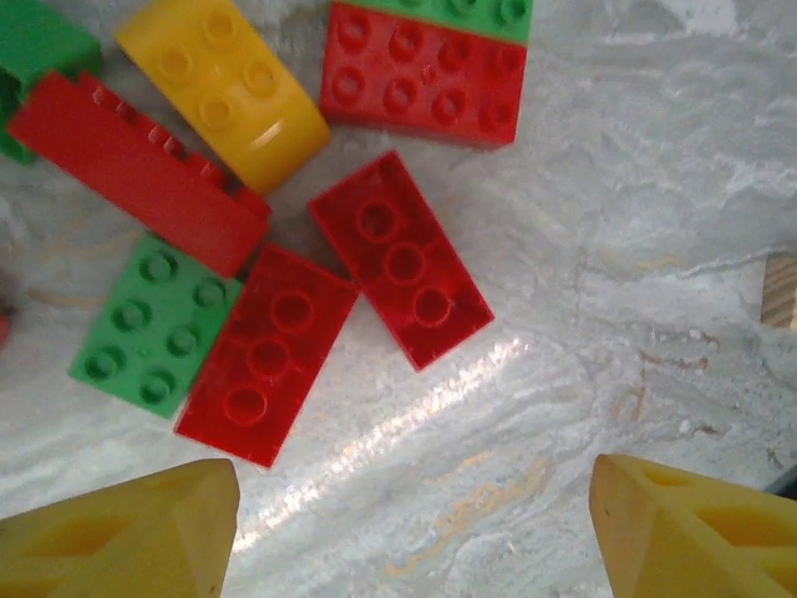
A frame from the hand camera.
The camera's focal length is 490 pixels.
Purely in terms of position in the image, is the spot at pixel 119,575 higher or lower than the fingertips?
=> Lower
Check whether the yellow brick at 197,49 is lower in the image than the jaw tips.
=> No
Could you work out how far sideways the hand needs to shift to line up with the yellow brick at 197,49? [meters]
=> Left 0.061 m
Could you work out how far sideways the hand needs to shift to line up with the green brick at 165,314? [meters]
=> Left 0.072 m
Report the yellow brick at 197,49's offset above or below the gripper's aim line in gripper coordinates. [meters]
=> Up 0.077 m
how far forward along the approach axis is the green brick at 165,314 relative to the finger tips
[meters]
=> Approximately 0.058 m
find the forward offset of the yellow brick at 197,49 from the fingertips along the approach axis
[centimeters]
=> Approximately 8.4 cm
